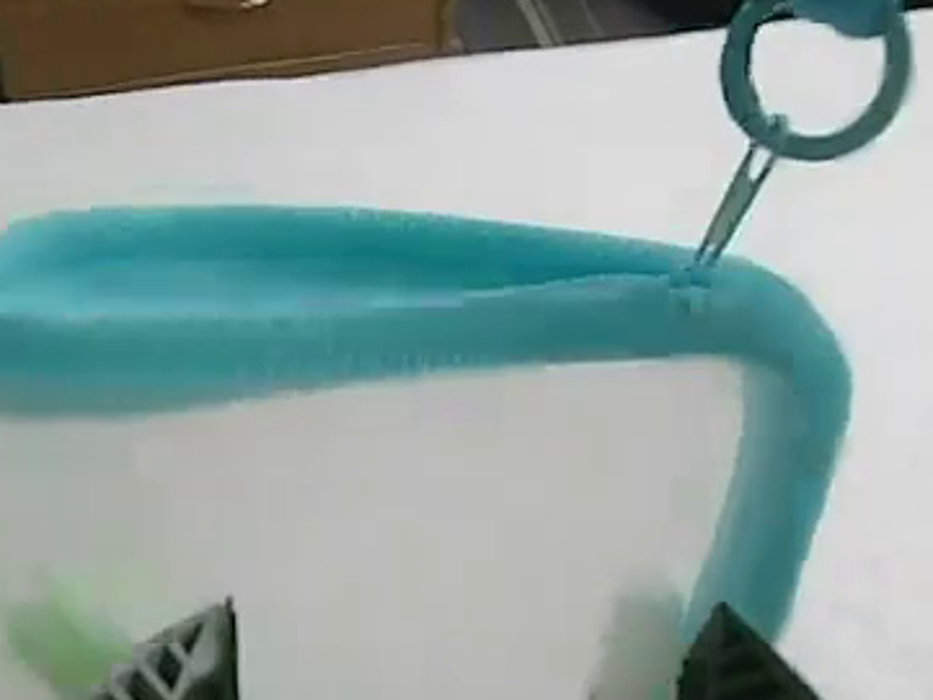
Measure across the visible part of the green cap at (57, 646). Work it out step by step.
True size ≈ 2.2 cm
Opposite edges: (35, 672), (88, 612)
Size in the image = √((88 − 35)² + (672 − 612)²) = 80 px
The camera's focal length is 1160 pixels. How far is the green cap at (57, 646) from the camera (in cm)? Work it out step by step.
Depth = focal length × true size / size in the image = 1160 × 2.2 / 80 = 31.9 cm
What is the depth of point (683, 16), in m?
1.807
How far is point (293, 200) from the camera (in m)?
0.462
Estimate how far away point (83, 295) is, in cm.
42.9
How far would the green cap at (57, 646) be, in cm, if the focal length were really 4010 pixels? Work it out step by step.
Depth = focal length × true size / size in the image = 4010 × 2.2 / 80 = 110.3 cm
